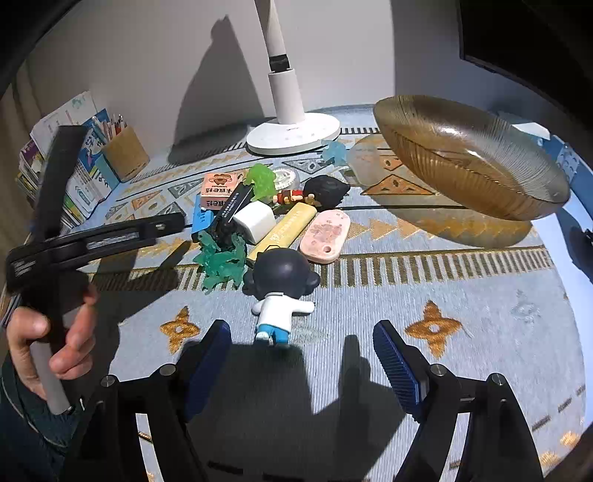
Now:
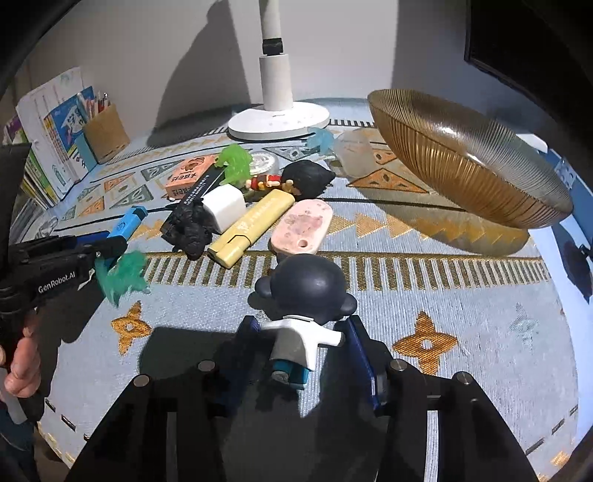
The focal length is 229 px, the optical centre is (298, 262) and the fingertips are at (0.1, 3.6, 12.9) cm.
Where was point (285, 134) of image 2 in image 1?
[301, 147]
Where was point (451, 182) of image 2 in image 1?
[451, 185]
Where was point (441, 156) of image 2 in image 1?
[439, 164]
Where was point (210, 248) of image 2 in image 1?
[248, 257]
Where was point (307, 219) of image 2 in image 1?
[329, 228]
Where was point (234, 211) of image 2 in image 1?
[266, 225]
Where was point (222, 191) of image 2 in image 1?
[254, 207]
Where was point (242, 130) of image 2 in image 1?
[260, 146]
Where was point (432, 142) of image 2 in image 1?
[431, 153]
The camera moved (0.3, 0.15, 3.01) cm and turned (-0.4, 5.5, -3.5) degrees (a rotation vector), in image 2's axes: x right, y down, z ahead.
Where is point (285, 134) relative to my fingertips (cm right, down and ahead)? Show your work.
Match in image 1: (301, 147)
Lens distortion: too large to triangulate
Depth by eye ≈ 25.8 cm
Right of the camera ≈ -1.7 cm
Down from the camera ≈ -16.4 cm
From the fingertips = (right, down, depth) - fingertips = (-1.7, -16.4, 25.8) - (0.1, 3.6, 12.9) = (-1.8, -20.0, 12.9) cm
Between the fingers? no
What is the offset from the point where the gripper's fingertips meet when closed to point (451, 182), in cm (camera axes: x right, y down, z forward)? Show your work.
Match in image 1: (451, 185)
Lens distortion: too large to triangulate
Depth by eye ≈ 13.3 cm
Right of the camera ≈ 11.2 cm
Down from the camera ≈ -5.9 cm
From the fingertips = (right, down, depth) - fingertips = (11.2, -5.9, 13.3) - (0.1, 3.6, 12.9) = (11.1, -9.5, 0.4) cm
Between the fingers? no
